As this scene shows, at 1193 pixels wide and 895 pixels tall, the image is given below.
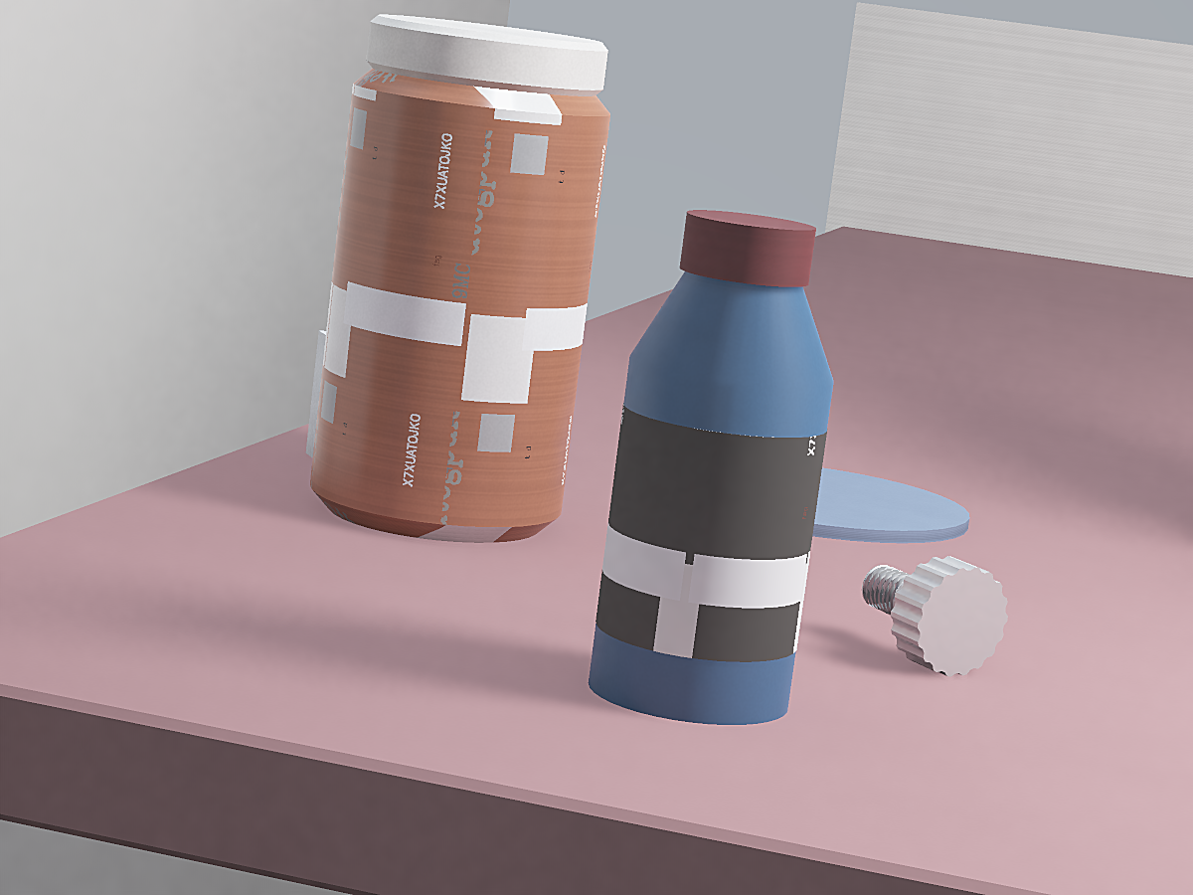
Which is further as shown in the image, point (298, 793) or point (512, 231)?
point (512, 231)

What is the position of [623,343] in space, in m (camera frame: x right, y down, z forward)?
(0.012, -0.046, 1.238)

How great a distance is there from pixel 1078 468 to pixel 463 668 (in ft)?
1.48

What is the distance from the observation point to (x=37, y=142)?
1.31 m

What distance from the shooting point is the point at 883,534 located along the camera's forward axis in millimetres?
872

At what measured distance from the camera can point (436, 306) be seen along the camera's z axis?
30.68 inches

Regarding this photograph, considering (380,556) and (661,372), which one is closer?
(661,372)

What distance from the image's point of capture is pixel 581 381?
3.664ft

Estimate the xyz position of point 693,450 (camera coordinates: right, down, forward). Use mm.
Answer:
(22, 1, 631)

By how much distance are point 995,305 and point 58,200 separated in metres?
0.53

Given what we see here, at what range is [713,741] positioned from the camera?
24.73 inches

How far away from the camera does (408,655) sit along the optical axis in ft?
2.19

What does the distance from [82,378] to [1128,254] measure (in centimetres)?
79.6

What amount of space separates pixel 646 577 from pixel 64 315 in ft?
2.58

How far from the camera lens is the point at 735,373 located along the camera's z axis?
62.8 centimetres

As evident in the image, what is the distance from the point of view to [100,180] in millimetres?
1388

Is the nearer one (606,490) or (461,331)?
(461,331)
